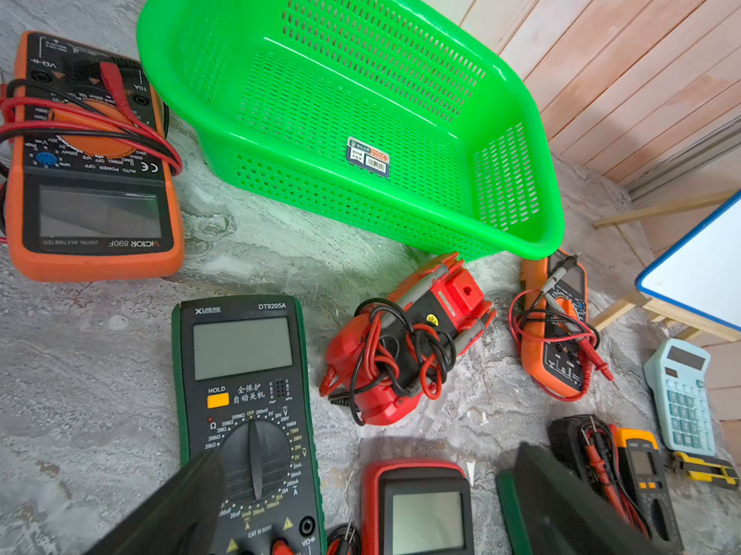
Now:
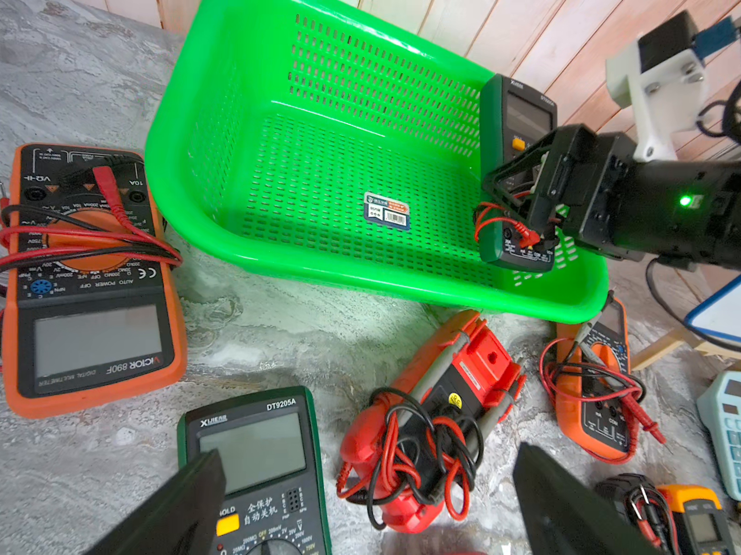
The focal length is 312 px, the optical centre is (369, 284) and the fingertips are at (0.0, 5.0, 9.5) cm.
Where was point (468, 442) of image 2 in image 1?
[443, 348]
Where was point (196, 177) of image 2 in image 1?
[187, 71]
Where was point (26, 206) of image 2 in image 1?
[33, 83]
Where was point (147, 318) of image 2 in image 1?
[148, 206]
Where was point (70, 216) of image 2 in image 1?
[76, 100]
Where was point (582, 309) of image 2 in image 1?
[541, 245]
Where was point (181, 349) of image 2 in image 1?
[180, 239]
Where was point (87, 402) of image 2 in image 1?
[90, 268]
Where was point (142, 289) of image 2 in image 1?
[144, 180]
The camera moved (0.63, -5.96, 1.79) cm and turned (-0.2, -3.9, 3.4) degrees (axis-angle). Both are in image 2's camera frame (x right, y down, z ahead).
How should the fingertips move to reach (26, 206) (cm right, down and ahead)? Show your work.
Same point in image 1: (33, 83)
Lens distortion: small, but non-square pixels can throw off triangulation
Depth by eye ≈ 18.4 cm
Right of the camera ≈ -20.2 cm
Down from the camera ≈ -4.3 cm
Offset = (right, down, depth) - fingertips = (-20.2, -4.3, 18.4) - (0.0, 5.0, 9.5) = (-20.2, -9.3, 8.9) cm
If I closed now, would that point be between the fingertips? no
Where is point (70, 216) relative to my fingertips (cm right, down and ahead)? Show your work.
Same point in image 1: (76, 100)
Lens distortion: small, but non-square pixels can throw off triangulation
Depth by eye ≈ 19.7 cm
Right of the camera ≈ -18.9 cm
Down from the camera ≈ -4.0 cm
Offset = (right, down, depth) - fingertips = (-18.9, -4.0, 19.7) - (0.0, 5.0, 9.5) = (-18.9, -9.0, 10.2) cm
If I closed now, would that point be between the fingertips? no
